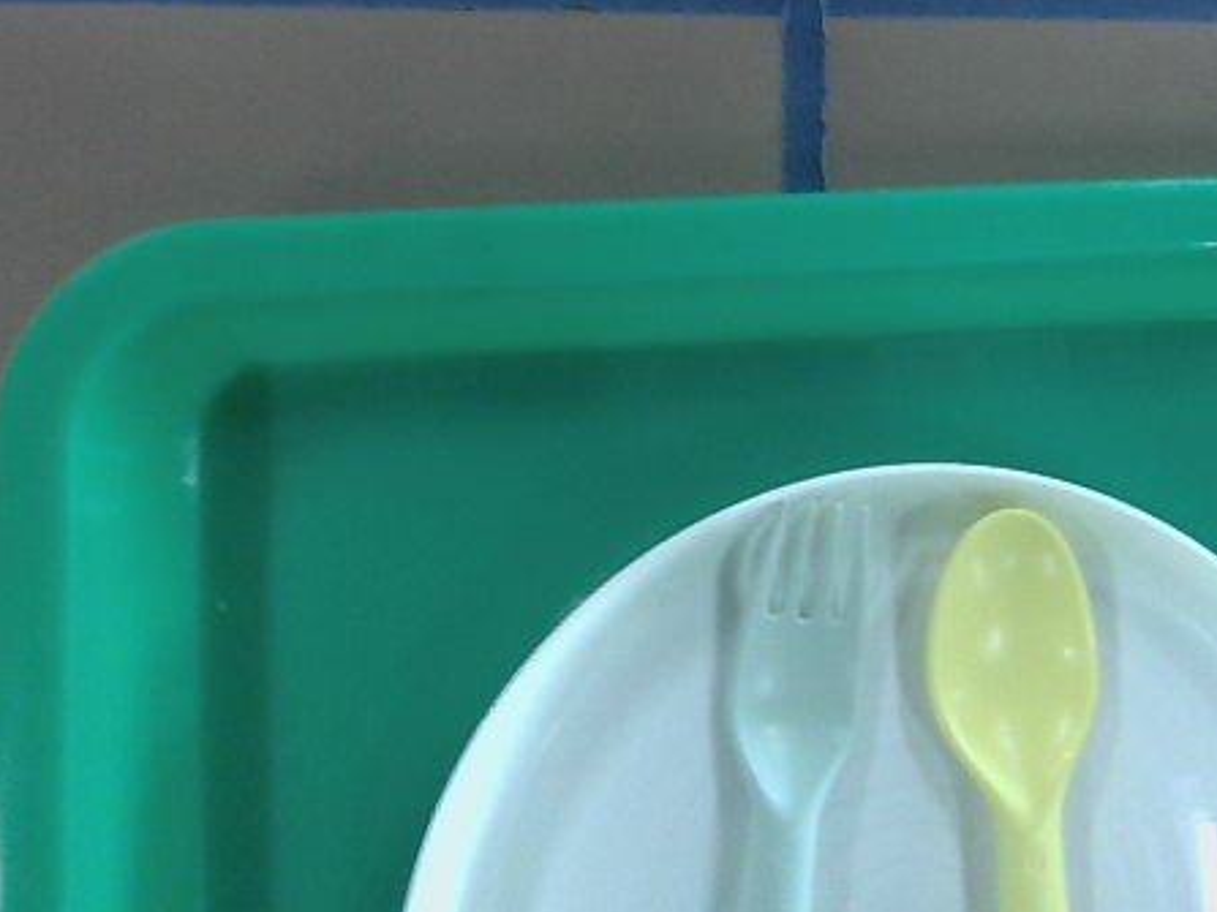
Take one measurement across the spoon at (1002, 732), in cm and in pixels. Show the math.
True span ≈ 2.8 cm
Edge pixels: (943, 732), (1090, 732)
Apparent span = 1090 - 943 = 147 px
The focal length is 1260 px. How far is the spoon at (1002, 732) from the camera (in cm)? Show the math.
Depth = focal length * true span / apparent span = 1260 * 2.8 / 147 = 24.0 cm
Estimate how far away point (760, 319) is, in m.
0.246
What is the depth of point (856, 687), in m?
0.240
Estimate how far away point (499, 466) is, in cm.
24.6
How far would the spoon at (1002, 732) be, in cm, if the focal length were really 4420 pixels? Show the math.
Depth = focal length * true span / apparent span = 4420 * 2.8 / 147 = 84.2 cm
